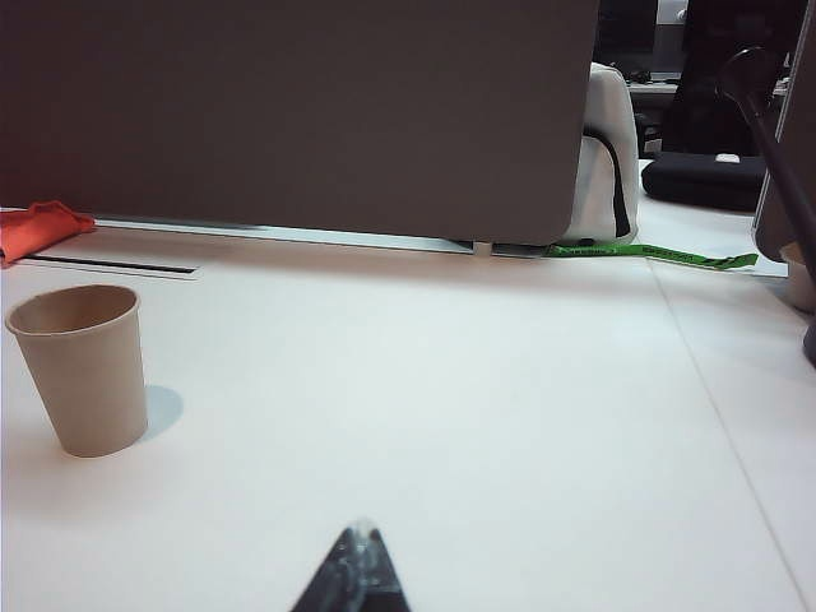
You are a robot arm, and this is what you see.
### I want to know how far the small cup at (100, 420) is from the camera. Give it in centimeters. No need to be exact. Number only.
37

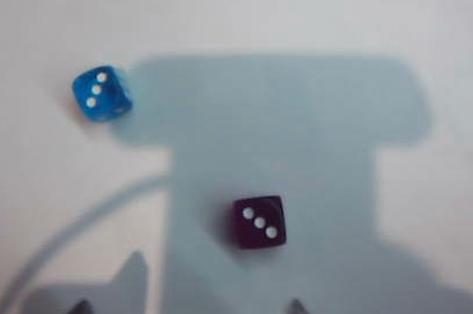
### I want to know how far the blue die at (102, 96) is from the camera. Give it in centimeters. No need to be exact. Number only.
13

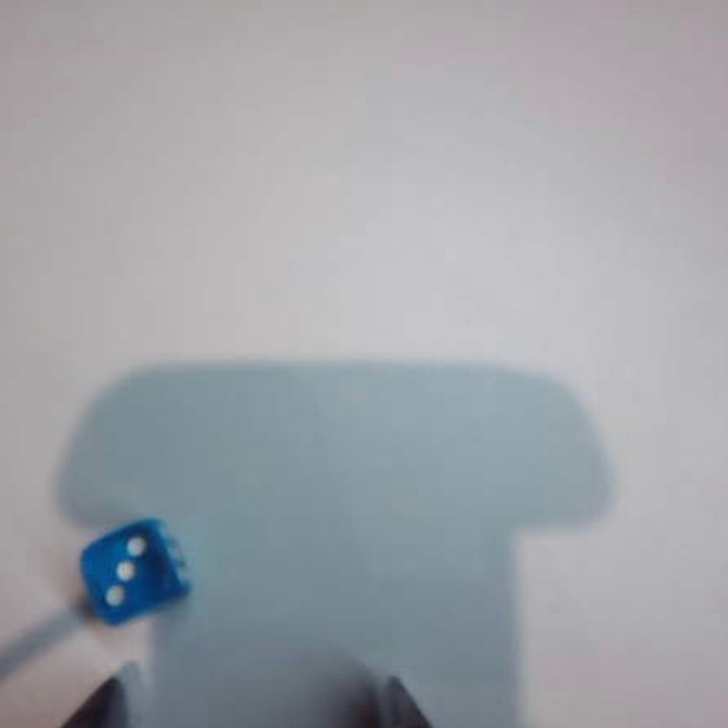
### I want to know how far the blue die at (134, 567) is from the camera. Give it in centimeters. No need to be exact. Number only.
10

